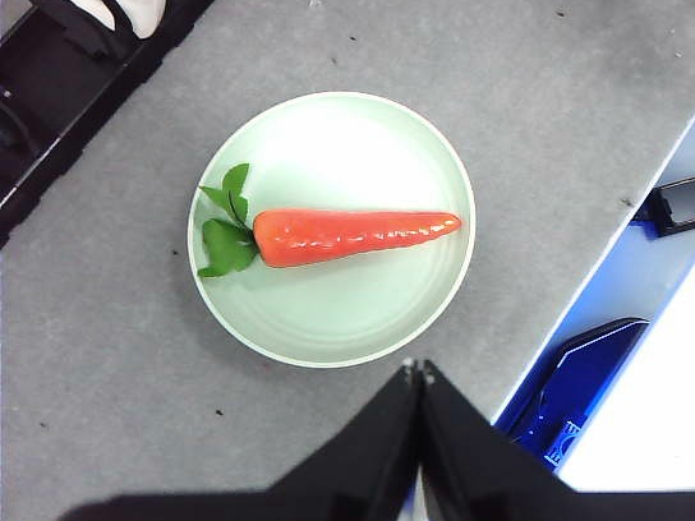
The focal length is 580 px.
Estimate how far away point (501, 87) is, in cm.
44.7
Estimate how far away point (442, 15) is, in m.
0.467
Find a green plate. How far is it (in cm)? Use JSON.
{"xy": [334, 150], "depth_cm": 43.6}
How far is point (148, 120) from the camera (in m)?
0.463
